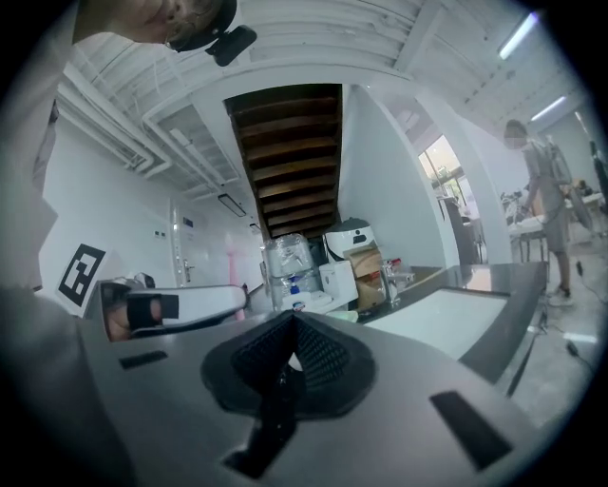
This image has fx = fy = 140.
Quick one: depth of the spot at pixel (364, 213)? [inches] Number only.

65.4

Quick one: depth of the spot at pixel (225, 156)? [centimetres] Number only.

160.9

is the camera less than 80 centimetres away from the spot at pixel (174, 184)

no

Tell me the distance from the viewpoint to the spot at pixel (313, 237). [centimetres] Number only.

262.3

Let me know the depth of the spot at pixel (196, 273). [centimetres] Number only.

192.9

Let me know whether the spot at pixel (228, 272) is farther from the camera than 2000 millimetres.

yes

